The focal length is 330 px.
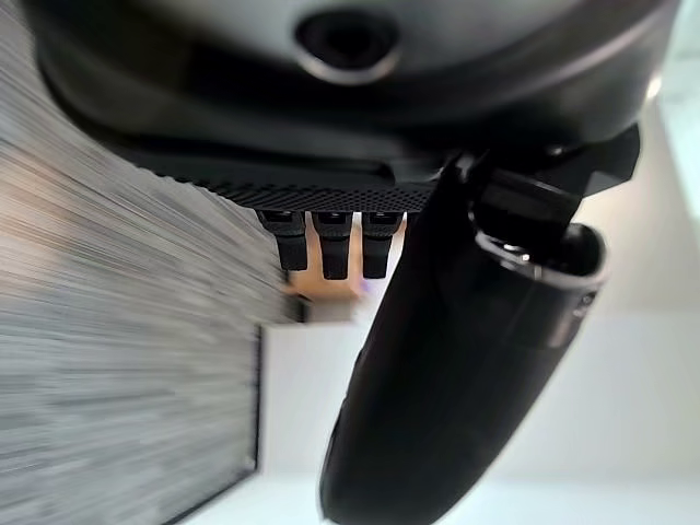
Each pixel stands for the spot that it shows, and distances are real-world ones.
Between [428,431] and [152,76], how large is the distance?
0.289 ft

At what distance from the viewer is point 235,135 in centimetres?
5.7

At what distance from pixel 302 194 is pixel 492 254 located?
5.0 cm

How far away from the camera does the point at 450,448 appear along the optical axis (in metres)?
0.081

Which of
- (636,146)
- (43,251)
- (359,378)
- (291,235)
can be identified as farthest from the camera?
(43,251)

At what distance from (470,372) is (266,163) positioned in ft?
0.198

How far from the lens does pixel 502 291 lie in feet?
0.213

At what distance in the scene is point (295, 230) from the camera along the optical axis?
14.9 cm

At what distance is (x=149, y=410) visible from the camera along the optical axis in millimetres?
1044

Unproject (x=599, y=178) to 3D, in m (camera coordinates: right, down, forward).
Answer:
(0.047, -0.019, 0.066)

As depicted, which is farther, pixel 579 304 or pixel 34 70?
pixel 34 70

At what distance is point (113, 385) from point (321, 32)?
3.881 feet

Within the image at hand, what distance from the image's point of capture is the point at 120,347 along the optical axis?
972mm

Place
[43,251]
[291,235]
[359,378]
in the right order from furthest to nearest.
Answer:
1. [43,251]
2. [291,235]
3. [359,378]

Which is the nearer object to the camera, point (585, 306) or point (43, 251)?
point (585, 306)

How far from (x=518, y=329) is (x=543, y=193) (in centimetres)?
2.8

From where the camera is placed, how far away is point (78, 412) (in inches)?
32.69

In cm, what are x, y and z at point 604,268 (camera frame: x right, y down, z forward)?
(4.8, -0.1, 6.6)

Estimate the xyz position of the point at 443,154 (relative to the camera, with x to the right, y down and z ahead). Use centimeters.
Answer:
(1.4, -2.2, 6.2)

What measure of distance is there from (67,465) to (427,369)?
1.115m

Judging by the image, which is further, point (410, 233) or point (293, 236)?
point (293, 236)

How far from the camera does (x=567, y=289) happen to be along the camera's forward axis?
0.209ft

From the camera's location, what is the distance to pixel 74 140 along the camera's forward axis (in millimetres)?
893
